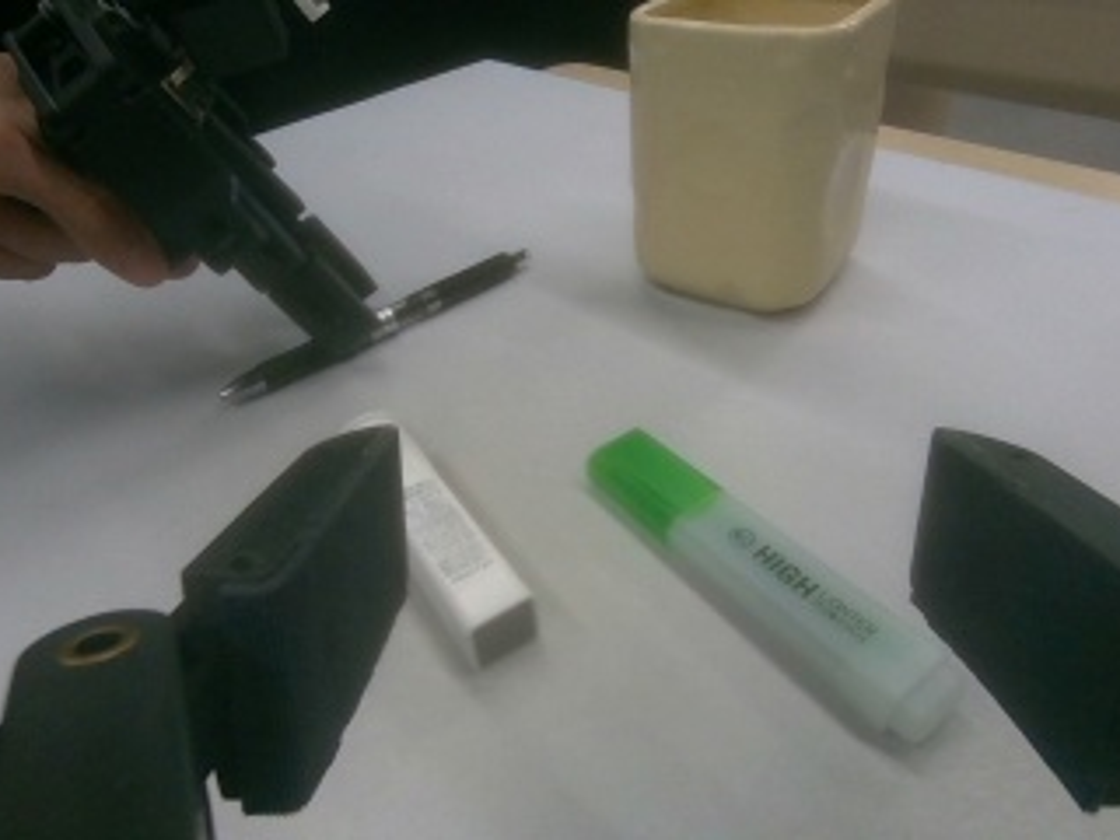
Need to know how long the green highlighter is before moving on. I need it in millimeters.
around 118 millimeters
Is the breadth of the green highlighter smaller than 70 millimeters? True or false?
true
